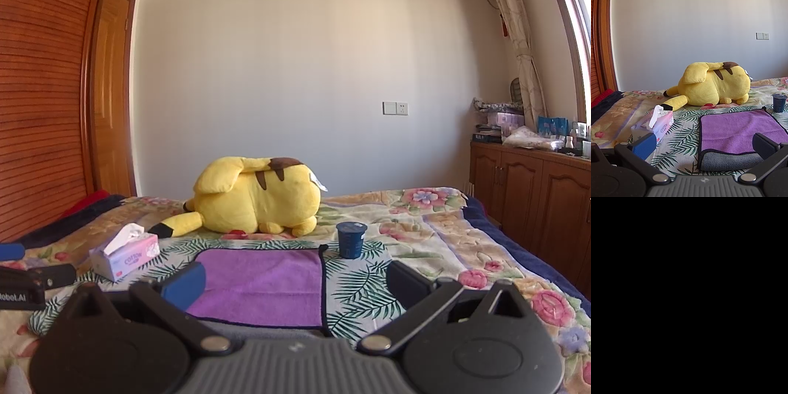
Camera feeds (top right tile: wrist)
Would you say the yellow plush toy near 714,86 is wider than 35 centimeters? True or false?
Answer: false
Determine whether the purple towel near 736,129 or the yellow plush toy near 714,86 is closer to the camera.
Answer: the purple towel
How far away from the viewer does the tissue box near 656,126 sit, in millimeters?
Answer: 406 millimeters
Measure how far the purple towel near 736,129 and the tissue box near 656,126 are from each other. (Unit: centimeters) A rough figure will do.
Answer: 24 centimeters
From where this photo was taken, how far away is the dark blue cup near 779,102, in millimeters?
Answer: 536 millimeters
